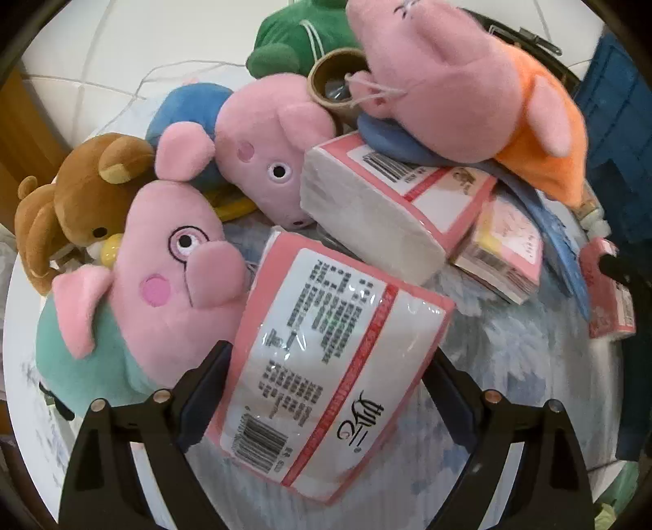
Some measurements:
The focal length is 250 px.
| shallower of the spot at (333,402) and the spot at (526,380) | The spot at (333,402). |
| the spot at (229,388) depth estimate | 9.5 centimeters. |
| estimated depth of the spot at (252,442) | 9.0 centimeters. |
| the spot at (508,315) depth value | 15.4 centimeters. |
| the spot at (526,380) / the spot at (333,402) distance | 16.5 centimeters. |
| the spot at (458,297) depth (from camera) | 16.0 centimeters. |
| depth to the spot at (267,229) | 17.6 centimeters. |
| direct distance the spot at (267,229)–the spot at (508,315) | 19.6 centimeters. |
